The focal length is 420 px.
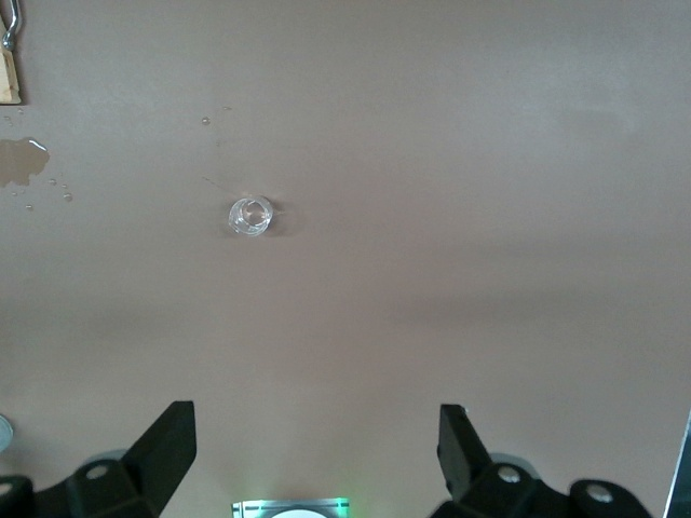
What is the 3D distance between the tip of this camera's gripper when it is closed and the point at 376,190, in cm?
44.8

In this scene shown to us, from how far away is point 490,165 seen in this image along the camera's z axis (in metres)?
0.580

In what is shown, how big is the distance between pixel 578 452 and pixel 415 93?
0.652m

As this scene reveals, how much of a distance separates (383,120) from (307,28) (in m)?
0.149

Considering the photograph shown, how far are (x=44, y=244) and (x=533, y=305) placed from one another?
71.4 cm

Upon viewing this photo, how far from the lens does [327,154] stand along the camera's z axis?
56.5 centimetres

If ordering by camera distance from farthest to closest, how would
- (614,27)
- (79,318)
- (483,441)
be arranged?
(483,441) > (79,318) > (614,27)

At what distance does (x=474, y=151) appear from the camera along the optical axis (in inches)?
22.60

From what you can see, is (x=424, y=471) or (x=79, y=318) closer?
(x=79, y=318)

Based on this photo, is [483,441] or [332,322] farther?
[483,441]

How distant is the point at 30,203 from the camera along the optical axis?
56.0cm

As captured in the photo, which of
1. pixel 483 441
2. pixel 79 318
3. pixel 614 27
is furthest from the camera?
pixel 483 441

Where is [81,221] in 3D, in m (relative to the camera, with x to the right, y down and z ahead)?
(-0.367, -0.054, 0.569)

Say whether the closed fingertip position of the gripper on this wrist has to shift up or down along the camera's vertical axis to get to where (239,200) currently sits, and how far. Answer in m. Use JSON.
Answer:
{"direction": "up", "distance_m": 0.143}

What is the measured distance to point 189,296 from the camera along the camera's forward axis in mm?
605

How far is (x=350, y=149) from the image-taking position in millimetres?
565

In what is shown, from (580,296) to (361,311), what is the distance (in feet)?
1.110

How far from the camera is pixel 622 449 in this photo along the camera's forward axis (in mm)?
715

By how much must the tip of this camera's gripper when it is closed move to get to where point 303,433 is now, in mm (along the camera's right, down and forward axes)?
(-61, 219, 509)

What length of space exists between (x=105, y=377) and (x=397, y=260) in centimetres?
47.6

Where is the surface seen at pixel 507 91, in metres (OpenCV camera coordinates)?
(0.214, -0.228, 0.556)

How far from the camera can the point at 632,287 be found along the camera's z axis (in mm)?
639

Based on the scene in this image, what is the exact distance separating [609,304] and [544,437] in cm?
24.9

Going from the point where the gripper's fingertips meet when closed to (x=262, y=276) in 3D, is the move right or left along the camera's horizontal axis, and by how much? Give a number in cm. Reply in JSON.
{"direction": "left", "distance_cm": 11.2}

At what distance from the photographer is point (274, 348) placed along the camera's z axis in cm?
63.2

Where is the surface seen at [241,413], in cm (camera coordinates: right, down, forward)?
(-16.9, 24.2, 65.8)

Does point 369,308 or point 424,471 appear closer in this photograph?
point 369,308
